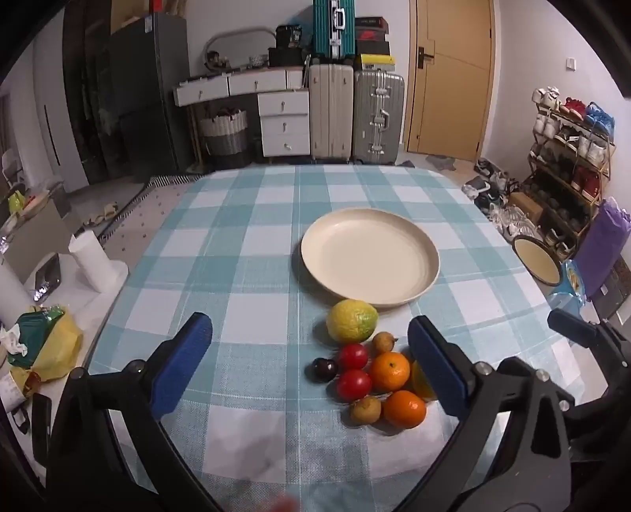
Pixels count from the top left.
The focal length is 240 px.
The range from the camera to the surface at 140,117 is 172.7 cm.
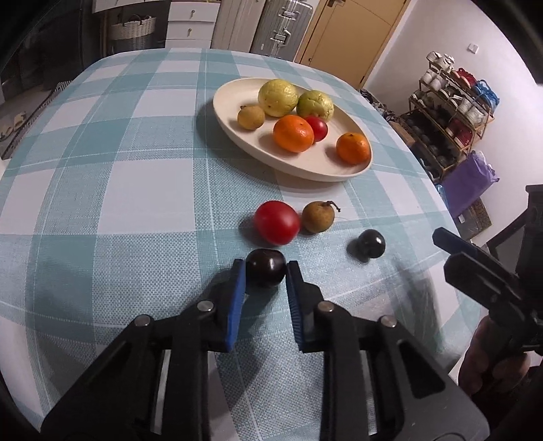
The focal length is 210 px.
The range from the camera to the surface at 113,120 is 20.2 cm.
